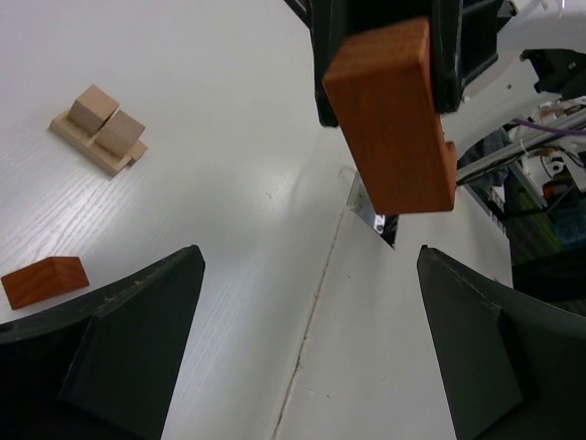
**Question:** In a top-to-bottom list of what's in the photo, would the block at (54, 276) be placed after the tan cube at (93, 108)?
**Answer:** yes

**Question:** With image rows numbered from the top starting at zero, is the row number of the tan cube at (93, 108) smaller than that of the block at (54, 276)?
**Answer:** yes

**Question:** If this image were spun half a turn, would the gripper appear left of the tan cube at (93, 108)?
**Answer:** yes

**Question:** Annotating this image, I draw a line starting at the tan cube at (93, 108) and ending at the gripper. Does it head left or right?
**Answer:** right

